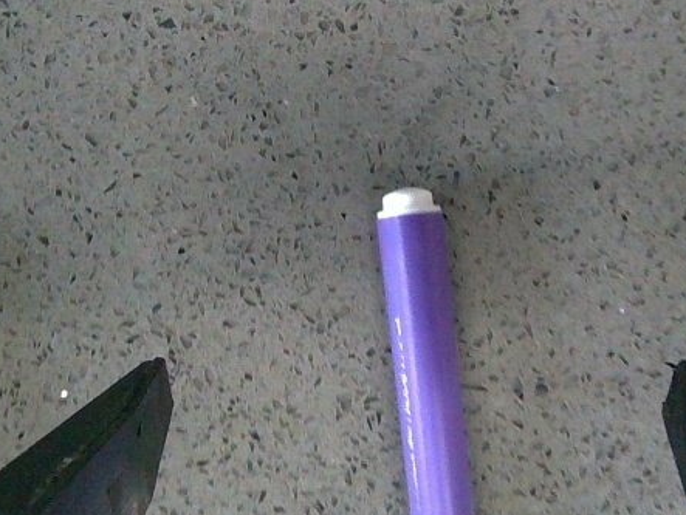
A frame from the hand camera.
Q1. I'd like to know which is nearer the camera: pixel <248, 45> or pixel <5, 498>.
A1. The nearer one is pixel <5, 498>.

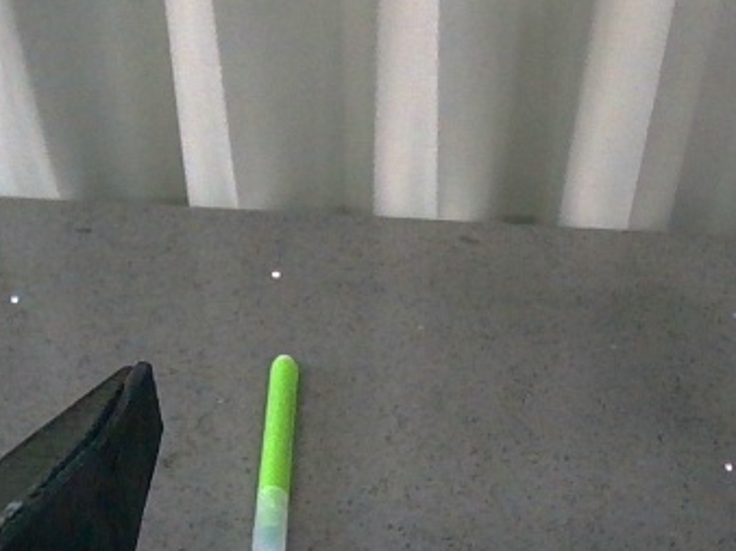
Q2. I'd like to know which is nearer the camera: pixel <562, 325> or pixel <103, 218>.
A2. The nearer one is pixel <562, 325>.

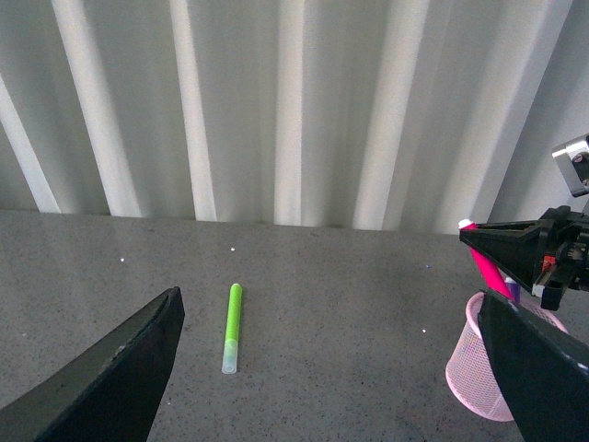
Q3. I'd like to know which is nearer the camera: pixel <175, 87> or pixel <329, 377>.
A3. The nearer one is pixel <329, 377>.

